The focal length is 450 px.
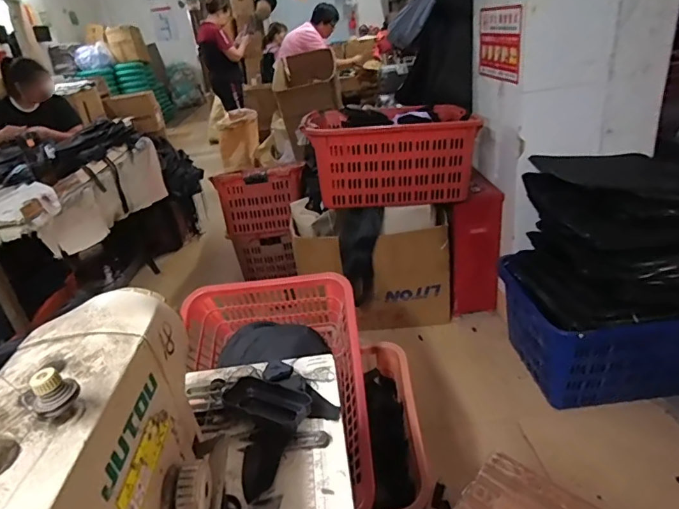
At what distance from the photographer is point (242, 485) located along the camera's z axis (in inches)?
18.79

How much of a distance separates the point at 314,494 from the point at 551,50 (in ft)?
4.226

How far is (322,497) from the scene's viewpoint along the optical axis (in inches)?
18.23

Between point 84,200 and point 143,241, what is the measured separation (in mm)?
951

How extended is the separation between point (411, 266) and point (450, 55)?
78.8 cm

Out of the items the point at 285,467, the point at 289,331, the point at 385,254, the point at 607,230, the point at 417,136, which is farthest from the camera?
the point at 385,254

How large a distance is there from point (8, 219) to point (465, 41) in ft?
5.278

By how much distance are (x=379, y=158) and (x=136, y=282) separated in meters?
1.505

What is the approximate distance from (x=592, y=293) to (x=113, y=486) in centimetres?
125.7

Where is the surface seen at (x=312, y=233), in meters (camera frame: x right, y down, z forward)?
(-0.105, -0.086, 1.730)

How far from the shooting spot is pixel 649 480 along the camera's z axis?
1153 mm

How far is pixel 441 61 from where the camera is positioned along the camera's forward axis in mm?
1621

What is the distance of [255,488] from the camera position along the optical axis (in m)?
0.473

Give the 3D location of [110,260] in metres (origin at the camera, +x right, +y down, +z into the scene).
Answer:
(-1.265, 0.030, 2.453)

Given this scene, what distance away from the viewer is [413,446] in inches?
33.10

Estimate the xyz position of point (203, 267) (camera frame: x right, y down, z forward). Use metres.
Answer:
(-0.746, 0.068, 2.445)

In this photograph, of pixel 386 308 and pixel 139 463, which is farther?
pixel 386 308

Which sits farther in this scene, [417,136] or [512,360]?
[512,360]

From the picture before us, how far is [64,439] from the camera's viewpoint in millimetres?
258

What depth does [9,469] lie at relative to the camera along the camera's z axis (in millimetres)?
238

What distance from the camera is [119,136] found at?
189.5 centimetres

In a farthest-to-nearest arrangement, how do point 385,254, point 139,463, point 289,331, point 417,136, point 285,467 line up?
point 385,254 → point 417,136 → point 289,331 → point 285,467 → point 139,463
